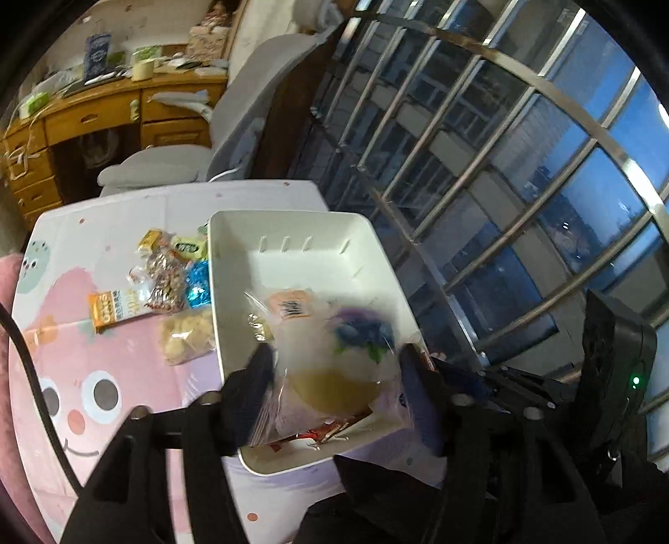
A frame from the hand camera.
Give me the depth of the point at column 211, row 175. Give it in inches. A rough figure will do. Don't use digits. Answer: twenty-two inches
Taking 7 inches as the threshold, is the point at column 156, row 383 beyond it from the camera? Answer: yep
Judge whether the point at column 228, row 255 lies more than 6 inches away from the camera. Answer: yep
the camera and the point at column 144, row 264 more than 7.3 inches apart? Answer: yep
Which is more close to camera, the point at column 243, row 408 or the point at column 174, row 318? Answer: the point at column 243, row 408
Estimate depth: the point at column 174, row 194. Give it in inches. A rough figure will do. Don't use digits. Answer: sixteen inches
